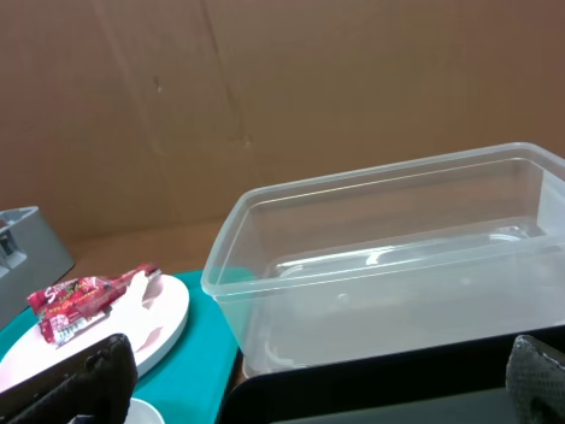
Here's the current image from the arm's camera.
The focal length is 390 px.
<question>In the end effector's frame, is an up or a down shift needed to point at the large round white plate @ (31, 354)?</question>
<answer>Down.</answer>
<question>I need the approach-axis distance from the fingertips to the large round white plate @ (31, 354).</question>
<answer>~23.1 centimetres.</answer>
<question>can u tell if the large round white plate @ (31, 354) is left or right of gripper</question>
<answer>Left.</answer>
